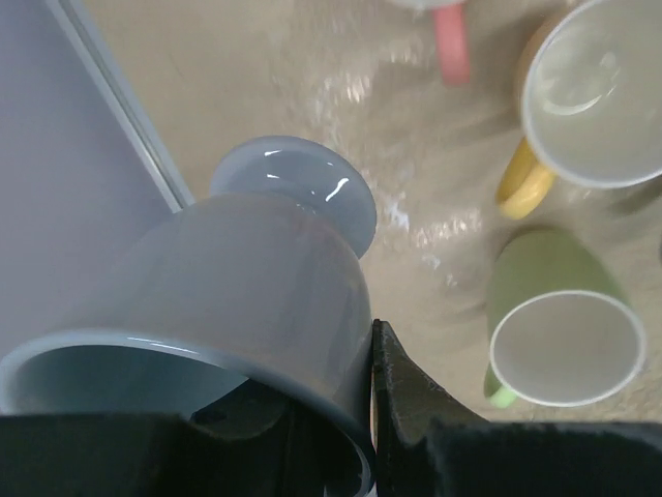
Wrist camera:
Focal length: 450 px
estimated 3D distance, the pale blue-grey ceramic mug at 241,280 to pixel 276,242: 1.7 centimeters.
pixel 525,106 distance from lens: 18.2 centimeters.
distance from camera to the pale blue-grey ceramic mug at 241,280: 9.4 centimeters.
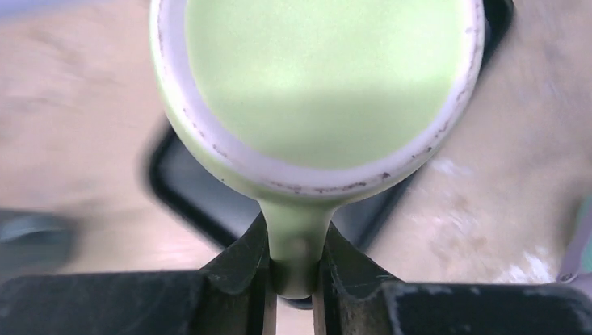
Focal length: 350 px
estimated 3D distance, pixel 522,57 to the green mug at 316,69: 32.5 centimeters.
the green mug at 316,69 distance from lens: 7.5 centimeters.
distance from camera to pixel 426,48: 7.6 centimeters.
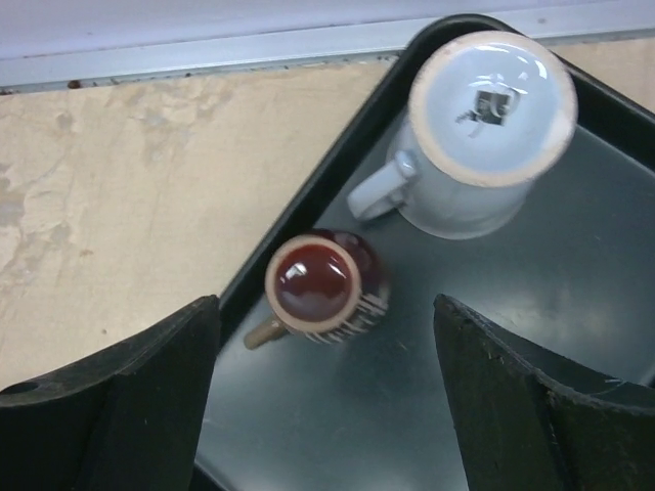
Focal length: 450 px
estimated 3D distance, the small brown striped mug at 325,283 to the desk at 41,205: 24.1 centimeters.
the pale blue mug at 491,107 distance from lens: 18.9 centimeters.
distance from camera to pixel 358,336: 27.4 centimeters.
